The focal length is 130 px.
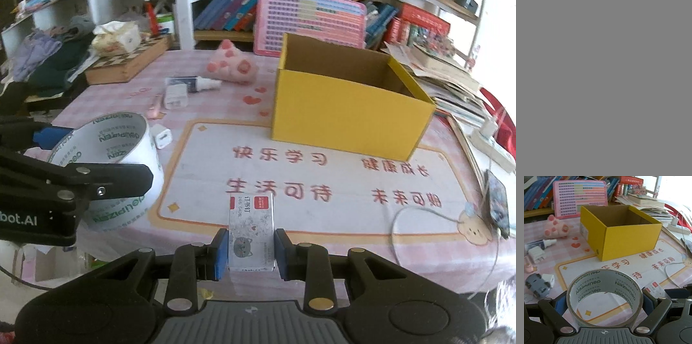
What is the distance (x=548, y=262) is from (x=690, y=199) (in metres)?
2.123

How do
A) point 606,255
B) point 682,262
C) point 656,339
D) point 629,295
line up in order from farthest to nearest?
point 682,262 > point 606,255 > point 629,295 > point 656,339

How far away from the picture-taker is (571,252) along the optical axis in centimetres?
42.1

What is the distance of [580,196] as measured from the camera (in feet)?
2.111

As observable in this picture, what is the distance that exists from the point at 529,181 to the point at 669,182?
142.2cm

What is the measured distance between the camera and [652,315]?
2.94 inches

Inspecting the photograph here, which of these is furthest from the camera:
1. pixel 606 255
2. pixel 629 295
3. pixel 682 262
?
pixel 682 262

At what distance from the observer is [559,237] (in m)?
0.478

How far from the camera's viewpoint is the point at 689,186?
54.83 inches

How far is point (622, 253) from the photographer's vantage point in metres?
0.427

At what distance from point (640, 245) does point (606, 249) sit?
13.9cm

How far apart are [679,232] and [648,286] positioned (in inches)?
24.97

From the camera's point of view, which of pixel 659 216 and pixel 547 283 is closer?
pixel 547 283

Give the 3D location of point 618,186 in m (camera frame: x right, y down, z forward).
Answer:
(0.071, -0.497, 0.775)

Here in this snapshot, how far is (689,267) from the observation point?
0.452m

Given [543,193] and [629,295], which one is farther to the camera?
[543,193]

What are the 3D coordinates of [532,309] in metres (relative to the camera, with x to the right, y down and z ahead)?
(-0.057, 0.037, 0.081)

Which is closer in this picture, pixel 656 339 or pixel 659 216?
pixel 656 339

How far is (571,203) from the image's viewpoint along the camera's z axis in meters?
0.630

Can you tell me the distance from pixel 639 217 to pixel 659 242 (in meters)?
0.149

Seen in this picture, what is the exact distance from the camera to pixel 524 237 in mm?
461

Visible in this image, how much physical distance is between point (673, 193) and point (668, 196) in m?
0.124

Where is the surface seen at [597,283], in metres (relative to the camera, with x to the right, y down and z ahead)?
(-0.014, 0.030, 0.165)
